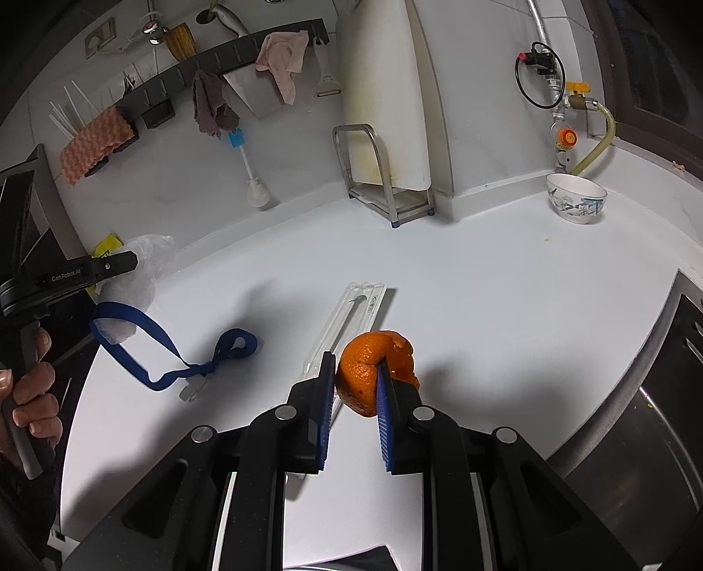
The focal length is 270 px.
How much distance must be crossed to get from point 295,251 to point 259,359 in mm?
223

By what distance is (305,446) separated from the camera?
67 mm

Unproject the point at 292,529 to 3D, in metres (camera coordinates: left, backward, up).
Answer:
(0.043, -0.136, -0.161)

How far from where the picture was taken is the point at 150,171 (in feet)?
1.326

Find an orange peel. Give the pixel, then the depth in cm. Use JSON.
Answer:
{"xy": [369, 365], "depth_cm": 11.2}

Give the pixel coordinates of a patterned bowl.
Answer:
(576, 198)

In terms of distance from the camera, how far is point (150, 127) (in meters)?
0.338

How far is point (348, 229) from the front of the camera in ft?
1.499

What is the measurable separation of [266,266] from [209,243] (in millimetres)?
227

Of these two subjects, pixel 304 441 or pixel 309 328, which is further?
pixel 309 328

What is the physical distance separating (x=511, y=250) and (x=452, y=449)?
32.6 centimetres

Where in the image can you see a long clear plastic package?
(352, 325)

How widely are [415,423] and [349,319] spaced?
20.9 cm

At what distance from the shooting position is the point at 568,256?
0.271 m

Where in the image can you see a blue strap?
(176, 356)

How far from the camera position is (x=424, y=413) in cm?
7.6

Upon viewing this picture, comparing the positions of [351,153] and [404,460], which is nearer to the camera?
[404,460]

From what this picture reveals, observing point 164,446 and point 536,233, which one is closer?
point 164,446

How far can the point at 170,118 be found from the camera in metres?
0.355

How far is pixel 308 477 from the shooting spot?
0.167m

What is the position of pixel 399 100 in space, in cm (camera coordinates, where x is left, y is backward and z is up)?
(-5.9, -27.5, 25.6)
